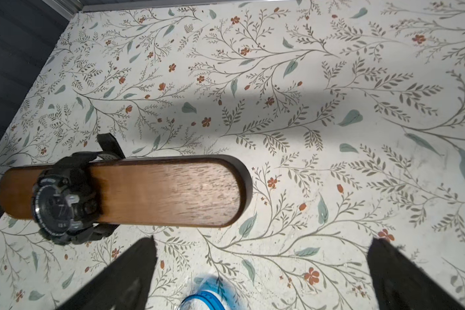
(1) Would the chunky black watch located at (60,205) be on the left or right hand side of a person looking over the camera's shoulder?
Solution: Left
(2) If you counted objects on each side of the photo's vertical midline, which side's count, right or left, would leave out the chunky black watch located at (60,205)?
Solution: Right
